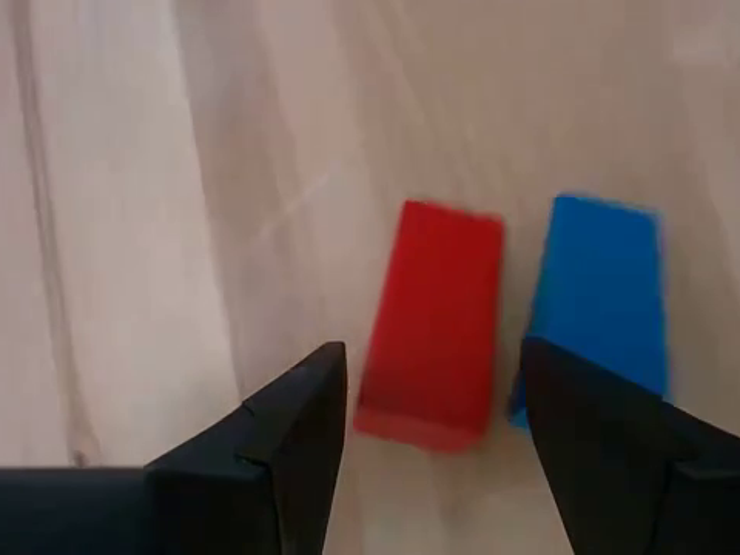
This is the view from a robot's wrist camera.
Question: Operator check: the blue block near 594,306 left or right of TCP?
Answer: Looks like right.

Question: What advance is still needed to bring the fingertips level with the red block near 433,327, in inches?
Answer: 0.5 in ahead.

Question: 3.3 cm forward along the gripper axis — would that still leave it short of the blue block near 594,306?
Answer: Nope.

